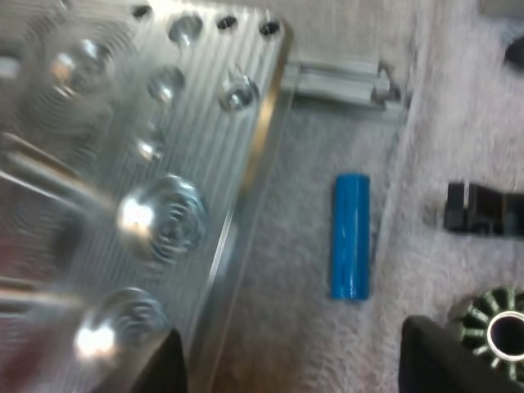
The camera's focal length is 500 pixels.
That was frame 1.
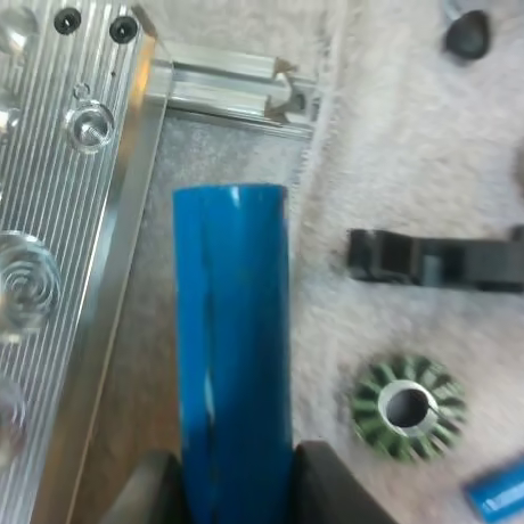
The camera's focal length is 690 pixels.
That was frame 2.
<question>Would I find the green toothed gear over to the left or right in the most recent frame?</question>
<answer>Right.</answer>
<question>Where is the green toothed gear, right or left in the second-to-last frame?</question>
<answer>Right.</answer>
